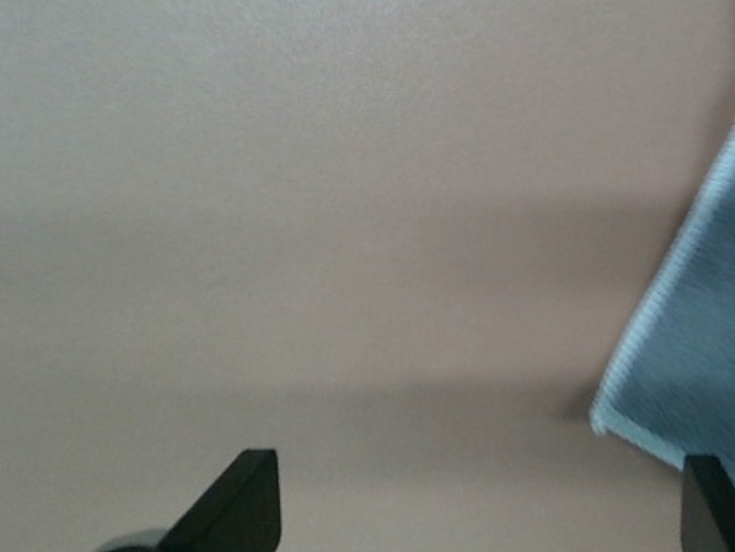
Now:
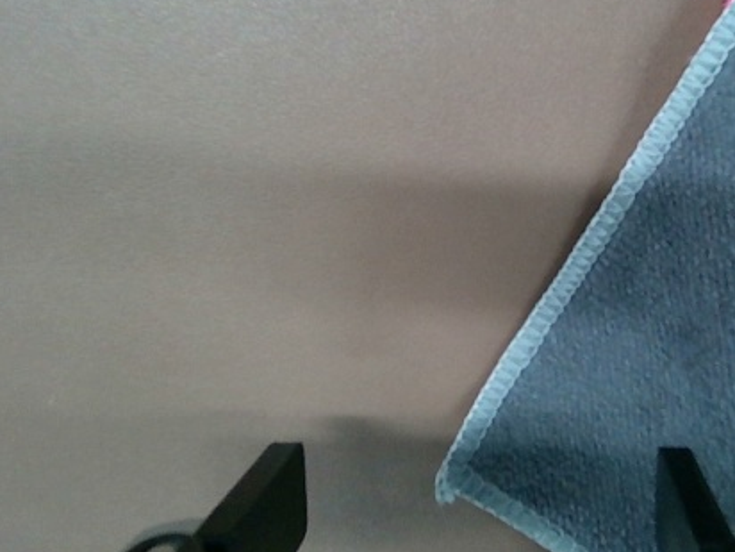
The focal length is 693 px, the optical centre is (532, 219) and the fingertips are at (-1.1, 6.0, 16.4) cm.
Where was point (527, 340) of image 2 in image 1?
[645, 318]
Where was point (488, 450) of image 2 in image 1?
[624, 395]
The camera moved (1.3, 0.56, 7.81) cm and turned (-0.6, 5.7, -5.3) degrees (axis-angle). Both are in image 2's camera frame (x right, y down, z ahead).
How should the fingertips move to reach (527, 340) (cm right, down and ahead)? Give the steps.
Same point in image 1: (645, 318)
Lens distortion: small
Without the rotation = (645, 318) rotated by (0.6, -5.7, 5.3) degrees = (566, 316)
Shift in x = 566 - 527 = 39 px
Pixels from centre = 566 - 532 = 34 px
Depth = (focal length × move right - pixels from centre × move ahead) / shift = (693 × 1.3 - 34 × 7.81) / 39 = (900.9 - 265.54) / 39 = 635.36 / 39 = 16.3 cm
Right of the camera = (x - centre x) × depth / focal length = (527 - 532) × 16.3 / 693 = -0.1 cm
Down from the camera = (y - centre y) × depth / focal length = (340 - 219) × 16.3 / 693 = 2.8 cm
Offset = (right, down, depth) - fingertips = (-0.1, 2.8, 16.3) - (-1.1, 6.0, 16.4) = (1.0, -3.2, -0.1) cm
Between the fingers? no
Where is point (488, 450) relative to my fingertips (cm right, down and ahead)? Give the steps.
Same point in image 1: (624, 395)
Lens distortion: small
Without the rotation = (624, 395) rotated by (0.6, -5.7, 5.3) degrees = (538, 391)
Shift in y = 391 - 450 = -59 px
Pixels from centre = 391 - 219 = 172 px
Depth = (focal length × move down - pixels from centre × move ahead) / shift = (693 × 0.56 - 172 × 7.81) / (-59) = (388.08 - 1343.32) / (-59) = -955.24 / (-59) = 16.2 cm
Right of the camera = (x - centre x) × depth / focal length = (488 - 532) × 16.2 / 693 = -1.0 cm
Down from the camera = (y - centre y) × depth / focal length = (450 - 219) × 16.2 / 693 = 5.4 cm
Offset = (right, down, depth) - fingertips = (-1.0, 5.4, 16.2) - (-1.1, 6.0, 16.4) = (0.1, -0.6, -0.2) cm
Between the fingers? yes
